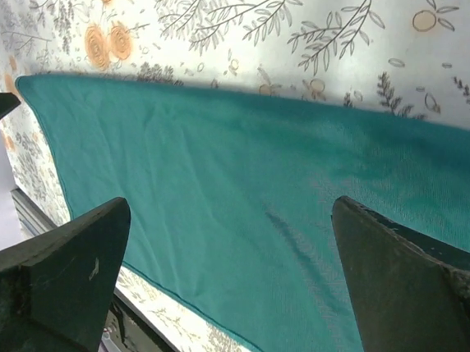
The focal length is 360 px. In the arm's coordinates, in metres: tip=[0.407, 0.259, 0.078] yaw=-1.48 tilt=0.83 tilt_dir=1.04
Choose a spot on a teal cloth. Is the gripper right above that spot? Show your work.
Teal cloth: pixel (230, 165)
Spot straight below the gripper: (314, 153)
Gap right in the image ≈ -0.063 m
Gap up in the image ≈ -0.026 m
Image right, in the arm's axes = (cos(yaw), sin(yaw)) = (cos(-1.48), sin(-1.48)) = (0.091, -0.996)
Image up, in the arm's axes = (-sin(yaw), cos(yaw)) = (0.996, 0.091)
Move = gap right × image right + gap up × image up = -0.063 × (0.091, -0.996) + (-0.026) × (0.996, 0.091) = (-0.032, 0.060) m
Goal = tip + move = (0.407, 0.259) + (-0.032, 0.060) = (0.375, 0.319) m
Distance to move = √((-0.032)² + 0.060²) = 0.068 m
Lined up (within 0.02 m)? 0.068 ≥ 0.02, so no
